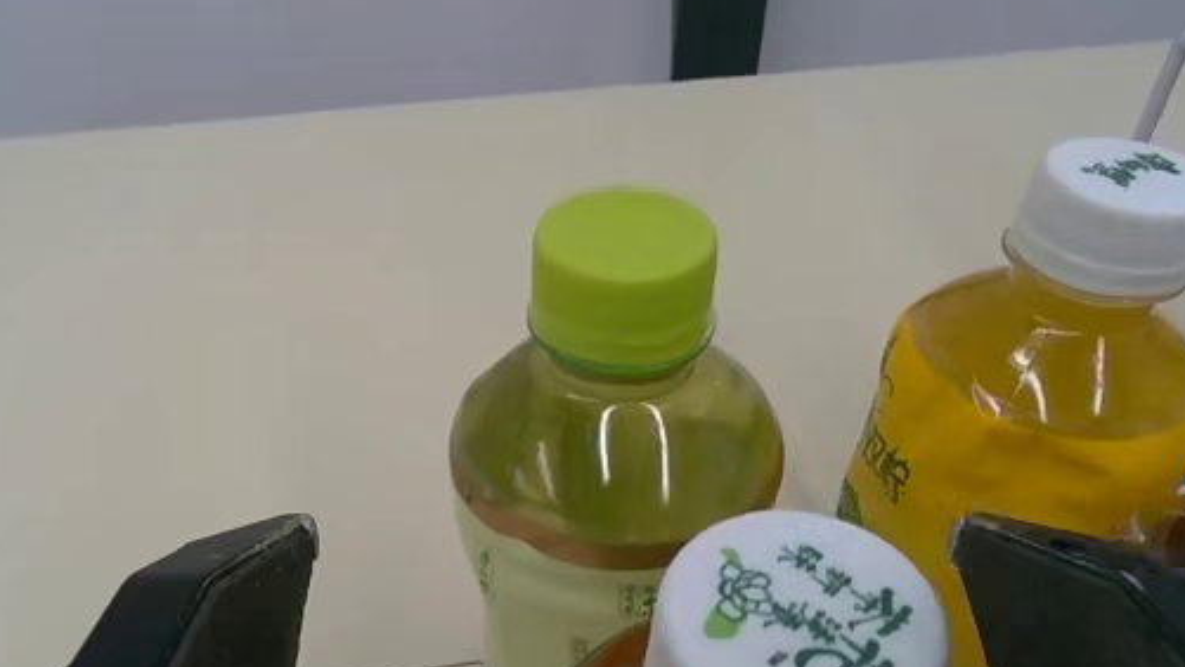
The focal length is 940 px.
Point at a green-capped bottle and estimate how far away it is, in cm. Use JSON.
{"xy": [616, 436], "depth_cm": 15.4}
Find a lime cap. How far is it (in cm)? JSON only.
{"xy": [627, 254], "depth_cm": 14.1}
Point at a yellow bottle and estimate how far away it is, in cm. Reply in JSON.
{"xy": [1041, 400], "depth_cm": 16.4}
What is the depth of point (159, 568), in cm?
7.9
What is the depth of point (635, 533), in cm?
15.5
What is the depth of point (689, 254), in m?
0.140
